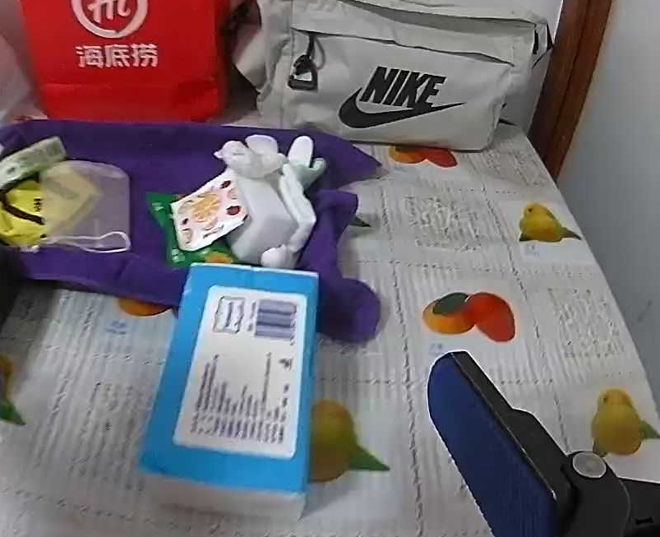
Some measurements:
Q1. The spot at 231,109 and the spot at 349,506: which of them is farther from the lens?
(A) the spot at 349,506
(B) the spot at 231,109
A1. B

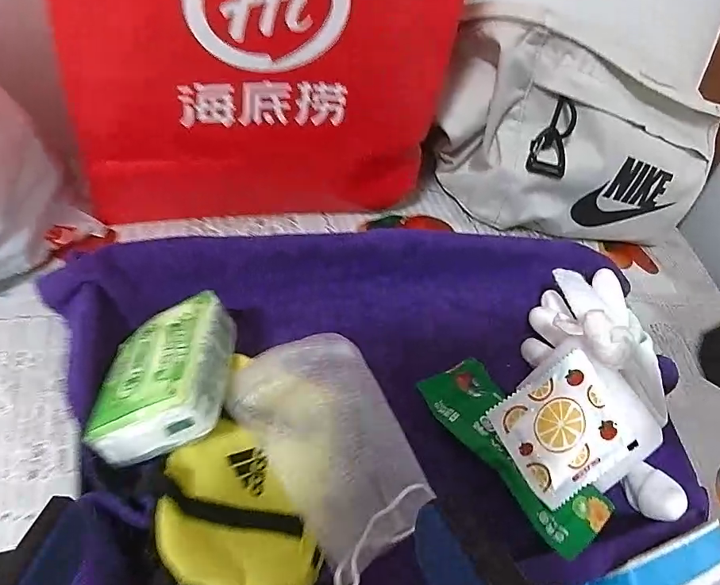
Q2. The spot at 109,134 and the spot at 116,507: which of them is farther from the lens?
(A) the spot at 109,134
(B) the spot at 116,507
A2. A

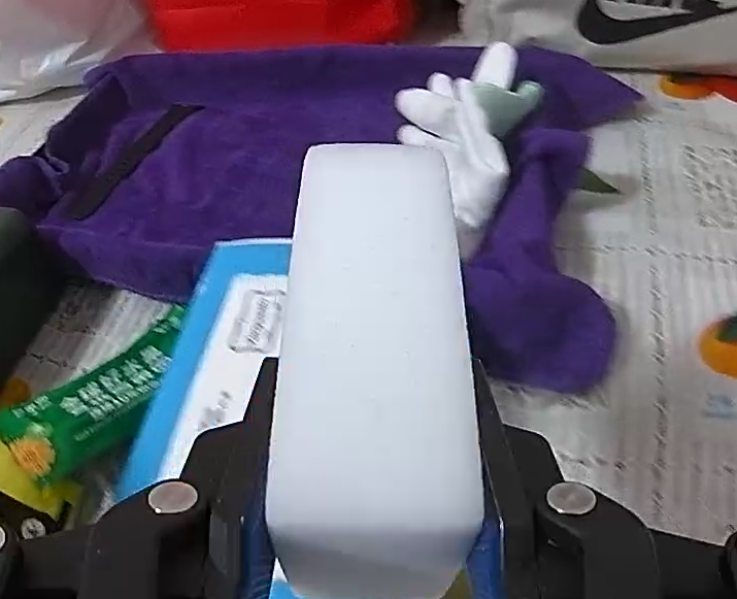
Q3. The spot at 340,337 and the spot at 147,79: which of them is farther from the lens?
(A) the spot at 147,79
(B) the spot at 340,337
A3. A

